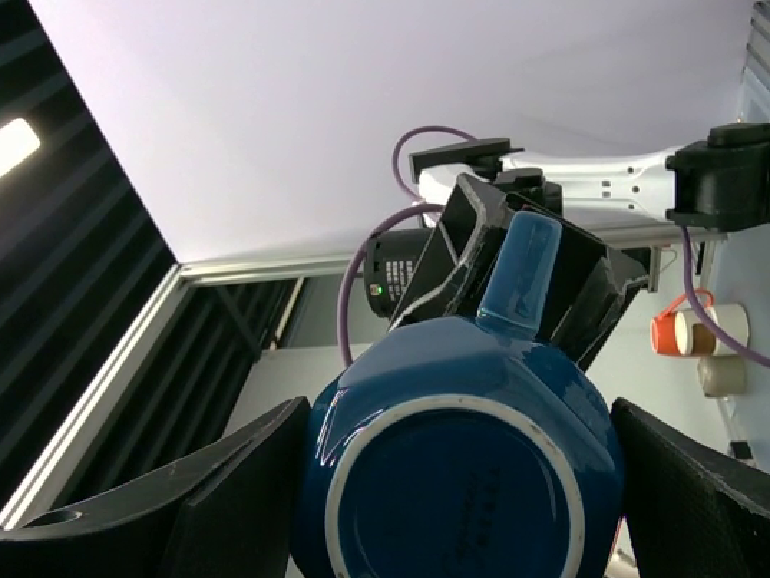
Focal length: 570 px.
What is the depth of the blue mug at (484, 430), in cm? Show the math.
Physical span ≈ 6.0 cm
Edges: (309, 428), (614, 432)
Apparent span = sqrt((614 - 309)^2 + (432 - 428)^2) = 305 px
Distance from the camera = focal length * physical span / apparent span = 570 * 6.0 / 305 = 11.2 cm
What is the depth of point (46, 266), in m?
2.173
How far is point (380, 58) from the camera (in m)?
0.741
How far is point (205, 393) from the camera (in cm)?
330.2
